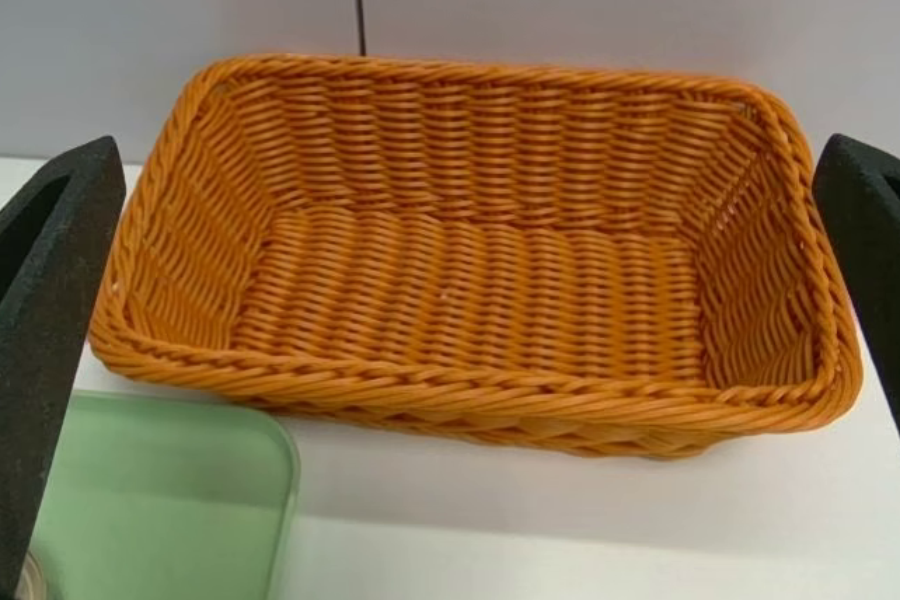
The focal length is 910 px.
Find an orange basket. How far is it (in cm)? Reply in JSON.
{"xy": [482, 253], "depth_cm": 48.1}
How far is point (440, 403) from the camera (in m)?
0.331
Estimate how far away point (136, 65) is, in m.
0.499
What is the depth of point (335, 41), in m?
0.470
